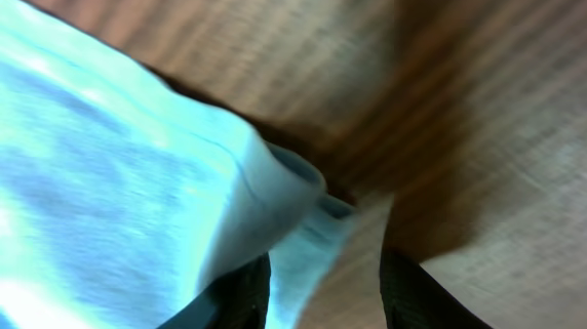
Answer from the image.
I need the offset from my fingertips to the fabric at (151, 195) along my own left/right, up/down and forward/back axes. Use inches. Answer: 2.0 in left, 0.7 in up and 0.3 in forward.
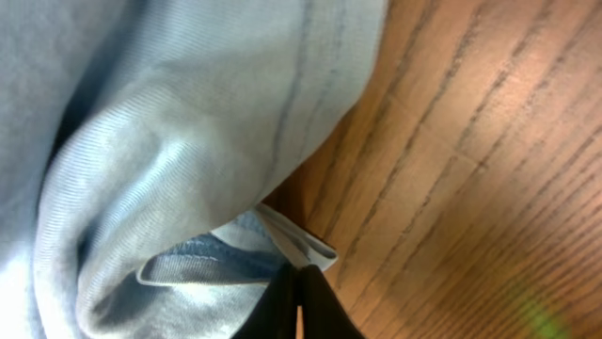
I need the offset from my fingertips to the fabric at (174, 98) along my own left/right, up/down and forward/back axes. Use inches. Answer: 1.0 in left, 2.3 in up and 0.3 in back.
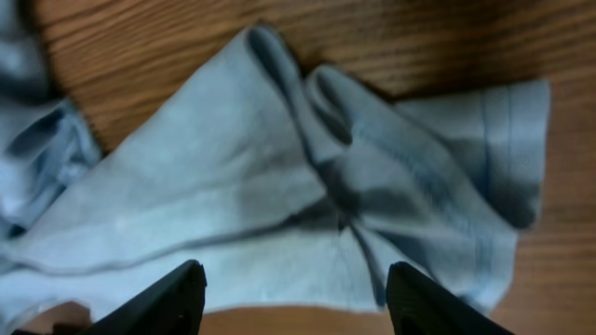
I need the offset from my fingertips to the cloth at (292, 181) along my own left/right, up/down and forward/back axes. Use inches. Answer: 0.0 in left, 0.8 in up and 1.0 in forward.
